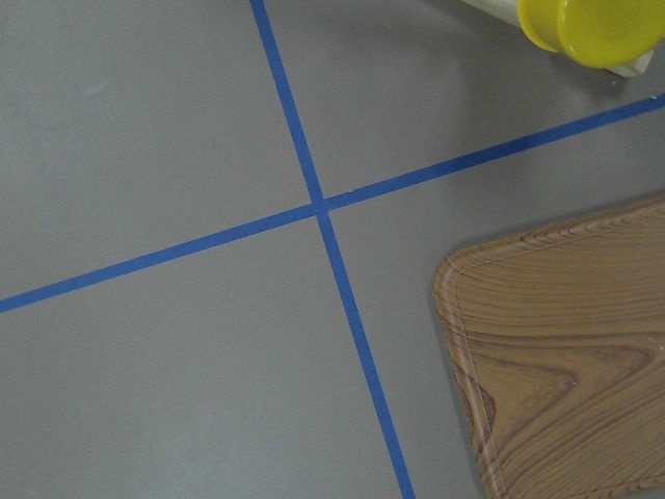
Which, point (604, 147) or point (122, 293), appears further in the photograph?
point (122, 293)

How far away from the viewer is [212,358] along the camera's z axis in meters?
0.39

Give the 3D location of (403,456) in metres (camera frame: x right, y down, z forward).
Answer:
(0.057, 0.165, 0.389)

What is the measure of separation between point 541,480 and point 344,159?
291 mm

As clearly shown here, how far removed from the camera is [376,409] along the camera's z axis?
387 millimetres

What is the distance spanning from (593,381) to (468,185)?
0.574 feet

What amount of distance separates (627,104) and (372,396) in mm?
297

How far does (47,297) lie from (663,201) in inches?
19.12

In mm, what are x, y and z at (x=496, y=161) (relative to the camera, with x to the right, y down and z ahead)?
(125, -69, 370)

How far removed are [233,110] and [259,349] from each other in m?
0.19

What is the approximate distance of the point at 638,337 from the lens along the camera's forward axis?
35.9cm

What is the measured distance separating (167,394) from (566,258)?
1.085 feet

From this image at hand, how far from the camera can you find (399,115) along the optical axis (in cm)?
37.2

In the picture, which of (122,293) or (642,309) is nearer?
(642,309)

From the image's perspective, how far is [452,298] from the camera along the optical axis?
365 millimetres

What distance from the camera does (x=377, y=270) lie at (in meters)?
0.38

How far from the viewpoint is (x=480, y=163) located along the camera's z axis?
14.59 inches

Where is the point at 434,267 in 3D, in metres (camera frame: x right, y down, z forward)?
(0.080, 0.013, 0.377)

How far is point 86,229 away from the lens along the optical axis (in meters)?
0.39

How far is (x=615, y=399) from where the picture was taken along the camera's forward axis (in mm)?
362

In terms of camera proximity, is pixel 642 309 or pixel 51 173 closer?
pixel 642 309
